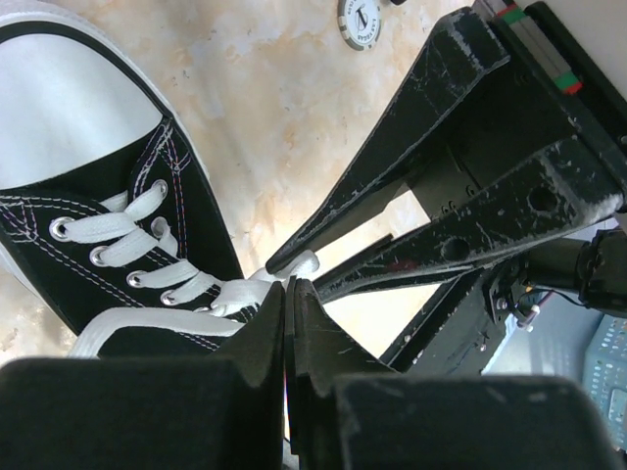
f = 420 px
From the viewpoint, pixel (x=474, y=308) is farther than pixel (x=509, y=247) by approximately 34.0 centimeters.
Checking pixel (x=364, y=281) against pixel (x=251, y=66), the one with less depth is pixel (x=364, y=281).
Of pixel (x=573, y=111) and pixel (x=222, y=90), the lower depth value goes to pixel (x=573, y=111).
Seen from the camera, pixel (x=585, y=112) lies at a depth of 11.2 centimeters.
